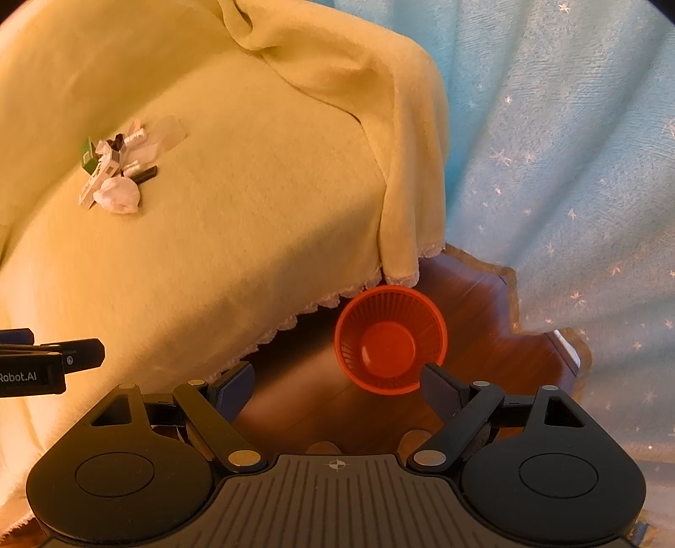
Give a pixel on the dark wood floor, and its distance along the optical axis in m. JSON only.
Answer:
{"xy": [295, 392], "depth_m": 0.624}

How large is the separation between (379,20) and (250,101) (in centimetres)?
27.5

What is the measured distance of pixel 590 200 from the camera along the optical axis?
12.53 inches

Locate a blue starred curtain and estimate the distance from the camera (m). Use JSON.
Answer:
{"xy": [570, 167], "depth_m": 0.305}

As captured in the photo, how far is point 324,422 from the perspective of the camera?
23.79 inches

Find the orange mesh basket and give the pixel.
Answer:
(390, 339)

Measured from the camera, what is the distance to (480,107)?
368mm

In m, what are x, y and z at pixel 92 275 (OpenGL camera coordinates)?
(-0.429, -0.007, -0.419)

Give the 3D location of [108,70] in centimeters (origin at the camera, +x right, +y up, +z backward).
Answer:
(-45.0, 39.2, -38.3)

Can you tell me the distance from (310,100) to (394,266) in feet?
1.037

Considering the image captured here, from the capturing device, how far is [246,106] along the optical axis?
49.9 centimetres

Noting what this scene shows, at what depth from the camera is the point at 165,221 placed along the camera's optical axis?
43.4 centimetres

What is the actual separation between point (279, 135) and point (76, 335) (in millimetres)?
490

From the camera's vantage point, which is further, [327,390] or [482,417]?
[327,390]

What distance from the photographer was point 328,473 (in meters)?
0.049

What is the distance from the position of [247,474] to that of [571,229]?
1.590 feet

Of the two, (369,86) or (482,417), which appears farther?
(369,86)

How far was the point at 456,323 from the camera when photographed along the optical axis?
0.617m

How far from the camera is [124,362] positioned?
36.8cm

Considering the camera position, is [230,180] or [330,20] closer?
[330,20]
